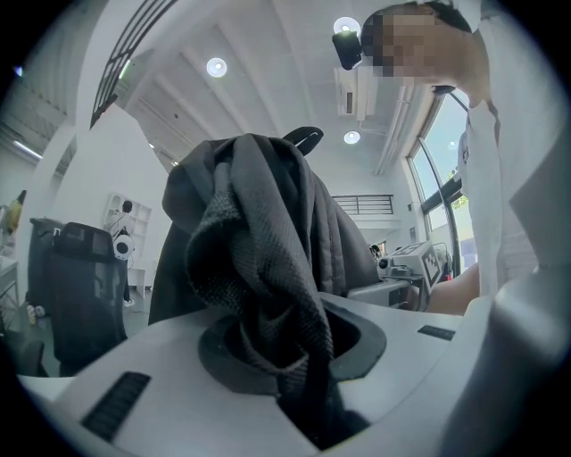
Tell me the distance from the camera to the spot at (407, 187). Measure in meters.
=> 2.93 m
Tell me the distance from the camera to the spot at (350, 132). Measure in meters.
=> 3.19 m
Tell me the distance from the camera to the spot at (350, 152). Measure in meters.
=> 4.43 m
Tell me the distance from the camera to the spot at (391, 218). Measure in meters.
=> 3.73 m
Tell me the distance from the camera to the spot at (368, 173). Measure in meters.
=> 4.36 m
